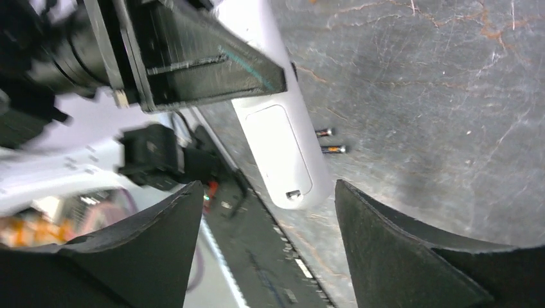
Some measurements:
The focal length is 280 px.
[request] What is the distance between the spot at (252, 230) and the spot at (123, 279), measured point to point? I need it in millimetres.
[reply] 340 millimetres
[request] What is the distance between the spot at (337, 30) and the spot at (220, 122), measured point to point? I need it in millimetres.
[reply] 249 millimetres
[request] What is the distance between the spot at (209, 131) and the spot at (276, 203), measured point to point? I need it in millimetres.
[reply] 351 millimetres
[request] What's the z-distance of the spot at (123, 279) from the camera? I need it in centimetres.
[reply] 7.0 centimetres
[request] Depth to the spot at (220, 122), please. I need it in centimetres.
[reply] 49.8 centimetres
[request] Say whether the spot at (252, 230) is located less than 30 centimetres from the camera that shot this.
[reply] no
